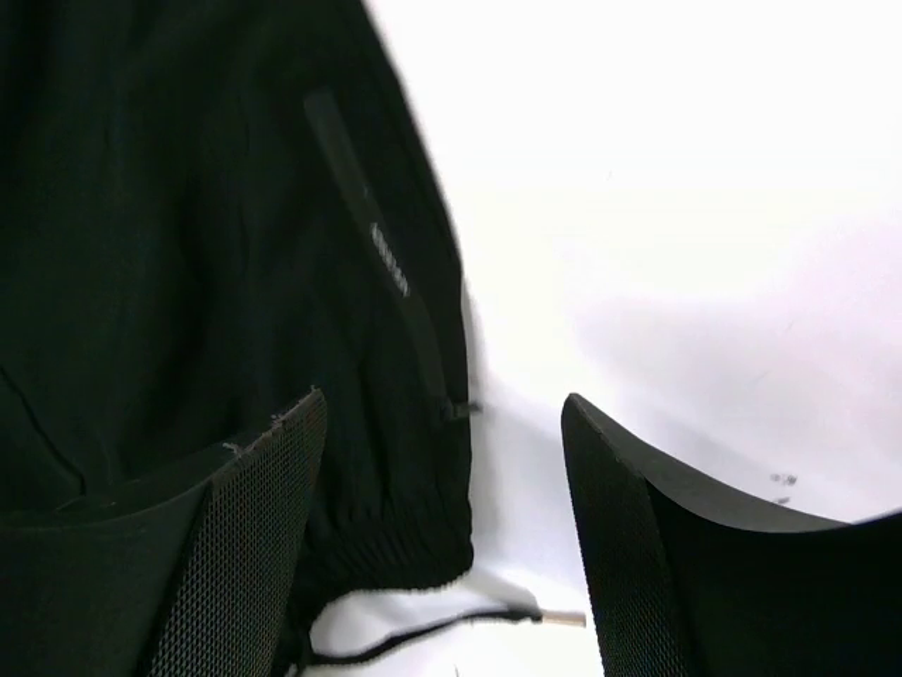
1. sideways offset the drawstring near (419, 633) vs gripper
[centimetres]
Looks like 1.5 cm to the left.
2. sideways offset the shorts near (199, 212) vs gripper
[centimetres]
Looks like 11.7 cm to the left.
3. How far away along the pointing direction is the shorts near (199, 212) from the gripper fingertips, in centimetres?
12.5 cm along the approach axis.
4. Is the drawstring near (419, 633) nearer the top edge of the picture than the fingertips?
No.
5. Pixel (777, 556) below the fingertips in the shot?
Yes.
